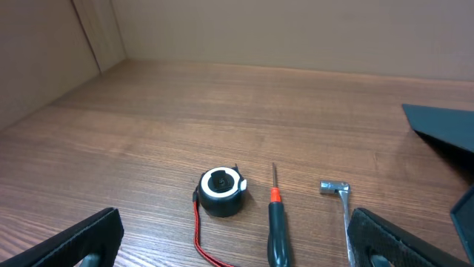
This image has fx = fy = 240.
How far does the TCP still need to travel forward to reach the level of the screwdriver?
approximately 7.7 centimetres
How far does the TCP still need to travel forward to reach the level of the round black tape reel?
approximately 14.7 centimetres
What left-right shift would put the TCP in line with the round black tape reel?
left by 1.6 centimetres
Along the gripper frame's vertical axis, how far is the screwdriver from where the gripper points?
down by 12.4 centimetres
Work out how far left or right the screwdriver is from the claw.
right by 3.8 centimetres
